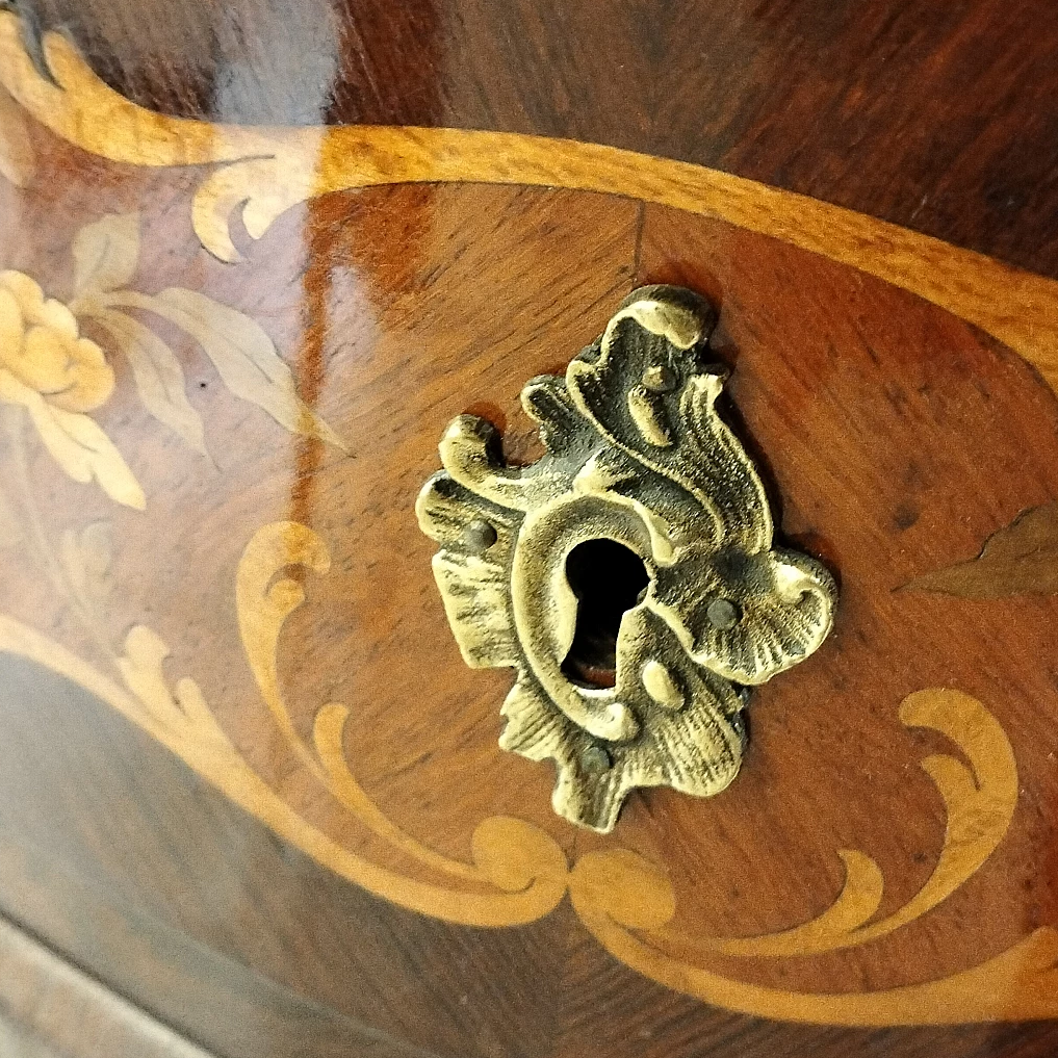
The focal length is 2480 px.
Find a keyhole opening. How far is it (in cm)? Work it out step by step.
Pixel: (601, 608)
Edges: (587, 687), (612, 539)
Size in pixels = sqrt((612 - 587)^2 + (687 - 539)^2) = 150 px
Physical size: about 1.8 cm
Depth = focal length * physical size / size in pixels = 2480 * 1.8 / 150 = 29.8 cm
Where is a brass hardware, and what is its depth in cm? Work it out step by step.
Pixel: (656, 514)
Edges: (614, 317), (614, 822)
Size in pixels = 822 - 317 = 505 px
Physical size: about 5.7 cm
Depth = focal length * physical size / size in pixels = 2480 * 5.7 / 505 = 28.0 cm
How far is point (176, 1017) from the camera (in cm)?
34.6
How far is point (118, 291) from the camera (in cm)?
29.5
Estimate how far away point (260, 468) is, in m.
0.297
